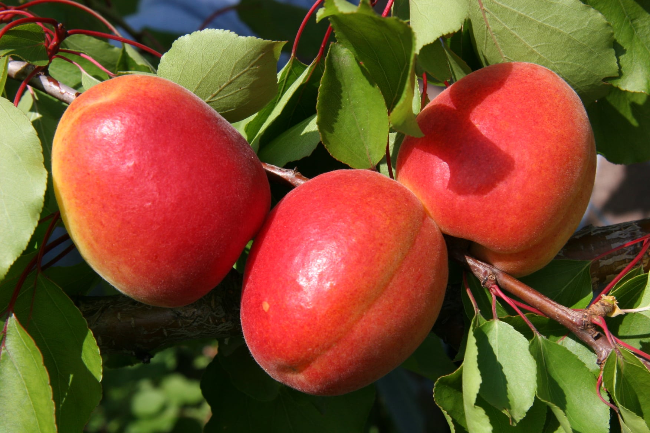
How wide do my fingers need to spread to hold the apricot near (155, 188)? In centimetres, please. A rough figure will do.
Answer:
My estimate is 5 centimeters.
Could you figure out which of the red leaf stem near (115, 39) and the apricot near (155, 188) is farther away?
Answer:
The red leaf stem is deeper.
